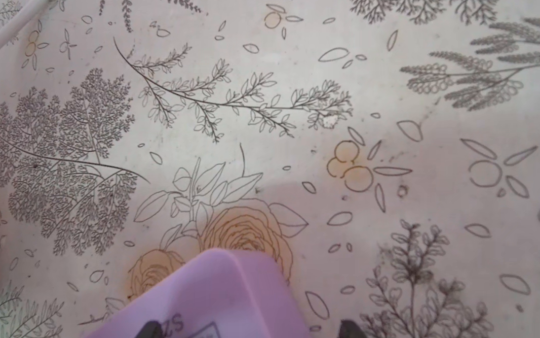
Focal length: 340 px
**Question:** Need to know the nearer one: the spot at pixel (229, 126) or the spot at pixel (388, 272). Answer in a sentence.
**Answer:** Of the spot at pixel (229, 126) and the spot at pixel (388, 272), the one in front from the camera's view is the spot at pixel (388, 272).

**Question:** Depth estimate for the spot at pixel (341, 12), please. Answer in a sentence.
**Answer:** From the viewpoint of this photo, the spot at pixel (341, 12) is 0.131 m away.

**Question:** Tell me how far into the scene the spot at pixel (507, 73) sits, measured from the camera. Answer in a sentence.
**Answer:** The spot at pixel (507, 73) appears at a camera distance of 0.108 m.

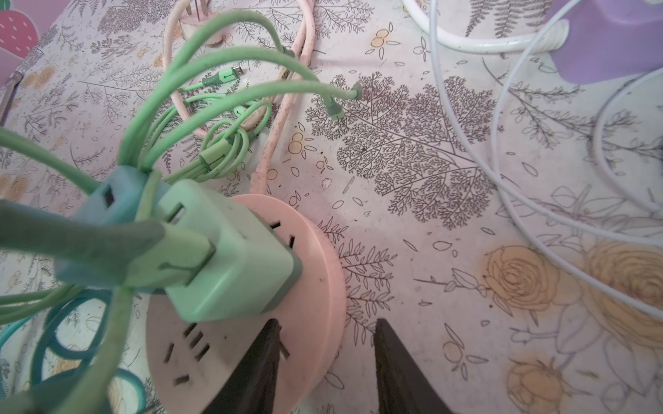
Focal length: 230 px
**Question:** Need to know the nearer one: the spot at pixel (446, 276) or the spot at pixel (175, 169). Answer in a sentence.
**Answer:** Of the spot at pixel (446, 276) and the spot at pixel (175, 169), the one in front from the camera's view is the spot at pixel (446, 276).

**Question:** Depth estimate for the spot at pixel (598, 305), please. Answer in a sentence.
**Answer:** From the viewpoint of this photo, the spot at pixel (598, 305) is 0.094 m away.

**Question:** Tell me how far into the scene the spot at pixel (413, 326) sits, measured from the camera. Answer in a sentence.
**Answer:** The spot at pixel (413, 326) appears at a camera distance of 0.110 m.

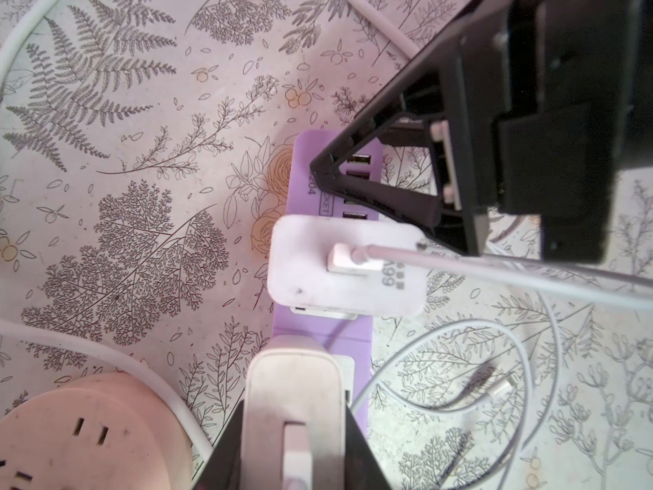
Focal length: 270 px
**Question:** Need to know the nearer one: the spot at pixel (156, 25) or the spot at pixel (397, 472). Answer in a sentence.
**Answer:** Of the spot at pixel (156, 25) and the spot at pixel (397, 472), the one in front from the camera's view is the spot at pixel (397, 472).

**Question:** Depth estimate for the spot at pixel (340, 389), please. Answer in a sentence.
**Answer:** From the viewpoint of this photo, the spot at pixel (340, 389) is 0.074 m away.

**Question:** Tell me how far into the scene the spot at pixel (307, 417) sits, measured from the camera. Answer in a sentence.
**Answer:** The spot at pixel (307, 417) appears at a camera distance of 0.072 m.

